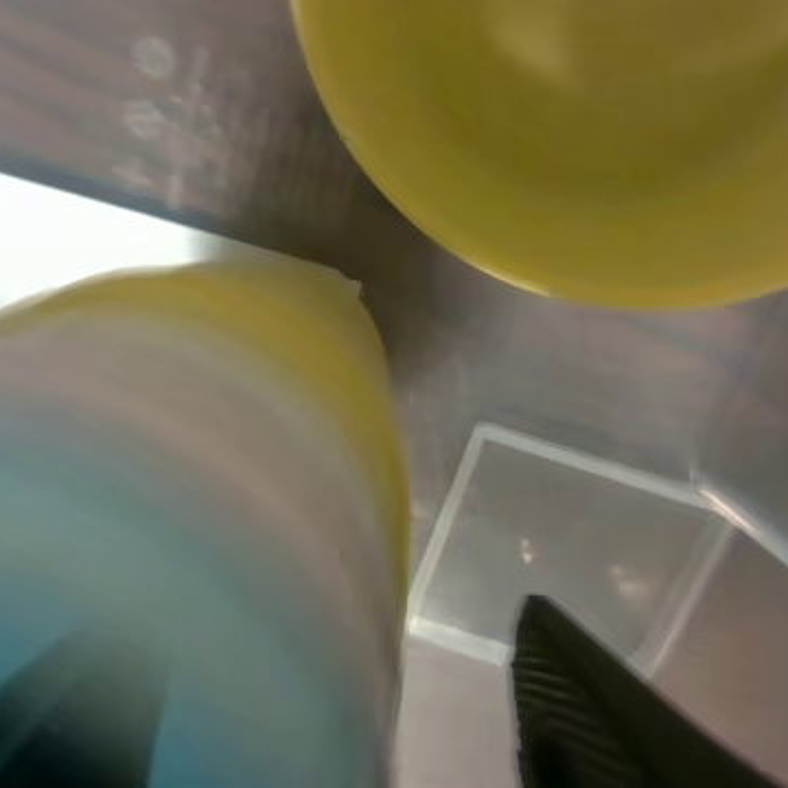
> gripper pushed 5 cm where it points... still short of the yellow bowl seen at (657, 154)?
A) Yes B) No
A
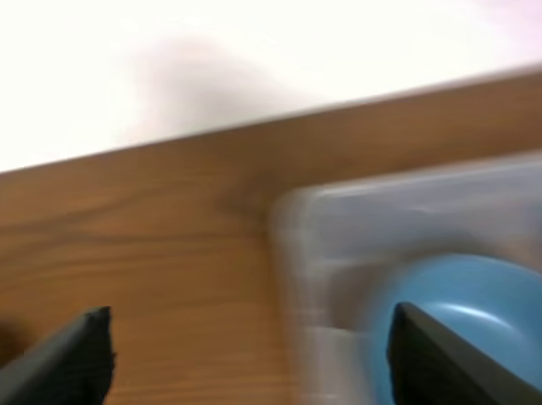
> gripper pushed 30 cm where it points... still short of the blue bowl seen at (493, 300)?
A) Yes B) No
B
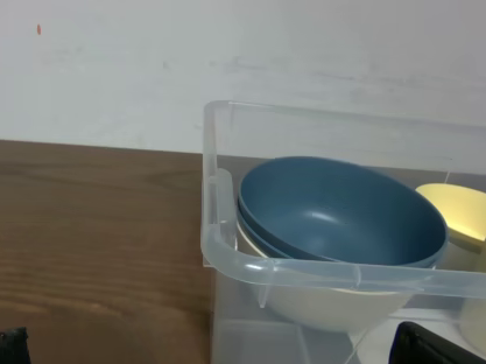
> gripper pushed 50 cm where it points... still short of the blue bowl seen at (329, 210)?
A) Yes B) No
B
